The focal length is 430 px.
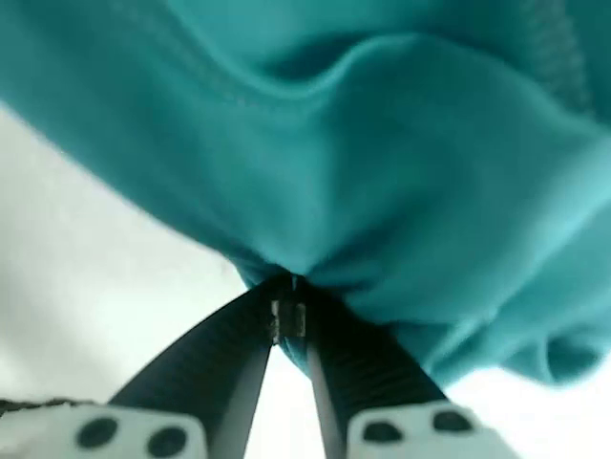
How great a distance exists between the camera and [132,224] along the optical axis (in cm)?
13.1

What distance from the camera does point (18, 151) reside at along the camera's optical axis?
121mm

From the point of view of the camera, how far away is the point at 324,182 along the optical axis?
4.74 inches

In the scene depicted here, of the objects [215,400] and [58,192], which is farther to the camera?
[58,192]

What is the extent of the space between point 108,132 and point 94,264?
4.9cm

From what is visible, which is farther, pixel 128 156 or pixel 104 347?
pixel 104 347

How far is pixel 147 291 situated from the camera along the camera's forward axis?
14.6cm

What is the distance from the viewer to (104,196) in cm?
12.7

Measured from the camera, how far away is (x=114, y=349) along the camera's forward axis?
0.169 meters

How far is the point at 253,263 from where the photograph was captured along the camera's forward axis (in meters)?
0.134

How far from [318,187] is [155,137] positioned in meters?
0.046

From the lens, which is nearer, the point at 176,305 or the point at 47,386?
the point at 176,305

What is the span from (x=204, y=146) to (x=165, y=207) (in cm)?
2.3

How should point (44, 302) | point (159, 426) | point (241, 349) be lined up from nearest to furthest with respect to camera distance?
1. point (159, 426)
2. point (241, 349)
3. point (44, 302)

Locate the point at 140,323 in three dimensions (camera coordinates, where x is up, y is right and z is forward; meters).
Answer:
(-0.036, -0.057, 0.156)

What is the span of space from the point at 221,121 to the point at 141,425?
73 millimetres

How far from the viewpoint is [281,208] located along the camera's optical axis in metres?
0.124

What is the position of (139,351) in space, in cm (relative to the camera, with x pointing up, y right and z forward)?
(-4.9, -6.1, 16.6)

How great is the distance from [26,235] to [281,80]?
0.098 m

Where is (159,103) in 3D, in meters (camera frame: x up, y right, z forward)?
(0.031, -0.036, 0.112)

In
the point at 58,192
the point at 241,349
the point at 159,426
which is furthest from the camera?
the point at 58,192

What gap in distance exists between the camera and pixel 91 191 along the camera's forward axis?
126mm

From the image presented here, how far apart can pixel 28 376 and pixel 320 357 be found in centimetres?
16.2
